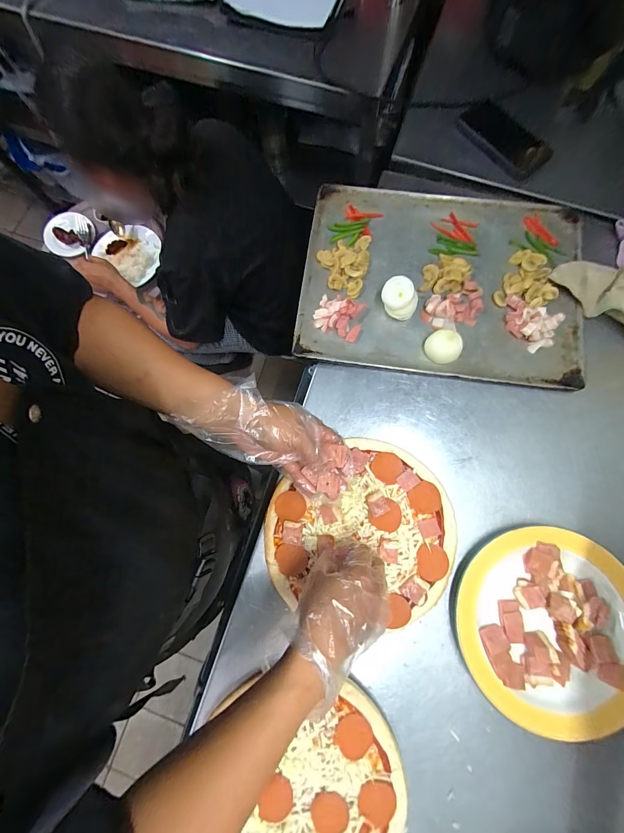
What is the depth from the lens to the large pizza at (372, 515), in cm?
45.7
